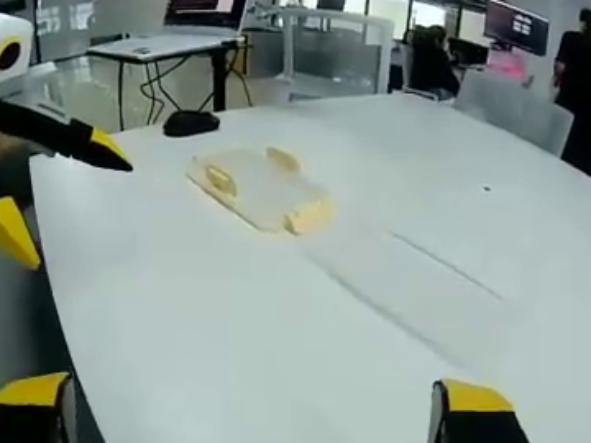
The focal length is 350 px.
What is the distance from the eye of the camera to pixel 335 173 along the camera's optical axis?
19.24 inches

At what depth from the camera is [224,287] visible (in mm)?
277

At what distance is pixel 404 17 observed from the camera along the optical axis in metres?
4.70

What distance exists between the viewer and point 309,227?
1.195 ft

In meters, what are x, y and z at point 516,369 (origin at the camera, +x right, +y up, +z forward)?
(0.189, -0.122, 0.227)

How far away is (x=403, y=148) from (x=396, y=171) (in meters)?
0.12

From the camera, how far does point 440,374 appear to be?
22.5 centimetres

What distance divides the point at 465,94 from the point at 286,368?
3.914ft

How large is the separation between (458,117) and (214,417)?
1.07 meters

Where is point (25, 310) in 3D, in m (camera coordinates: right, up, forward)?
(-0.238, -0.084, 0.232)

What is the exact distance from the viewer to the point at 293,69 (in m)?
1.38

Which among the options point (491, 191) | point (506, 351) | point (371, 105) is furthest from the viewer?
point (371, 105)

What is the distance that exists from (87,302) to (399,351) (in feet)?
0.82

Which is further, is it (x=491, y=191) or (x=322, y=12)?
(x=322, y=12)

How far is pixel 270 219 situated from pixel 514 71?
3.12 metres

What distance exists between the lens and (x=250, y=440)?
6.80 inches

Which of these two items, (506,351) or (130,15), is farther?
(130,15)

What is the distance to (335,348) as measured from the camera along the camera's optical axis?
9.43 inches

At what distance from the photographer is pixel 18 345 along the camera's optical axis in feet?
0.66

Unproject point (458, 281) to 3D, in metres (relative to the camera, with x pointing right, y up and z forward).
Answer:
(0.166, -0.060, 0.317)

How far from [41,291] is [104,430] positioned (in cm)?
16.9

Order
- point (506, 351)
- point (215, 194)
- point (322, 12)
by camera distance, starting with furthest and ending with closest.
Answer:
point (322, 12) > point (215, 194) > point (506, 351)
